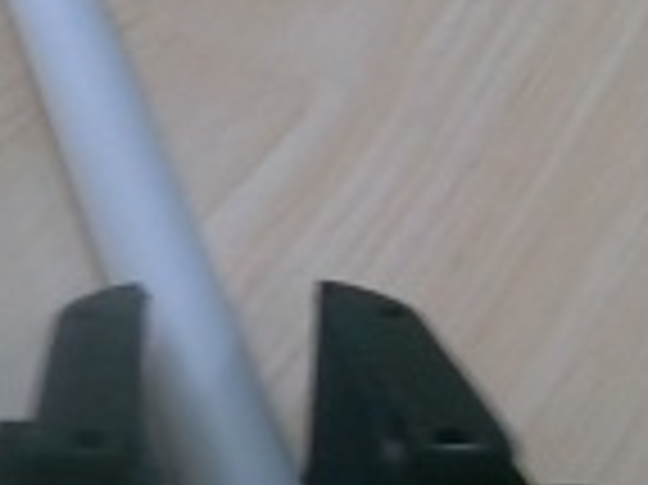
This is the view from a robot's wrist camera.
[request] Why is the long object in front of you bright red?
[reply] It isn't red; it's a pale bluish-grey.
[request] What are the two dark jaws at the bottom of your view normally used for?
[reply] Gripping and holding objects
[request] Pixel (296,43) or the rod at (129,192), farther from camera?
[reply] Pixel (296,43)
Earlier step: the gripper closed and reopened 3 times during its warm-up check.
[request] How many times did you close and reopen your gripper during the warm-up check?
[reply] I closed and reopened it 3 times.
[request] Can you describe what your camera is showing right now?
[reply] A pale, smooth, rod-like object lies diagonally on a light wood-grain surface, with the two dark jaws of my gripper at the bottom of the view.
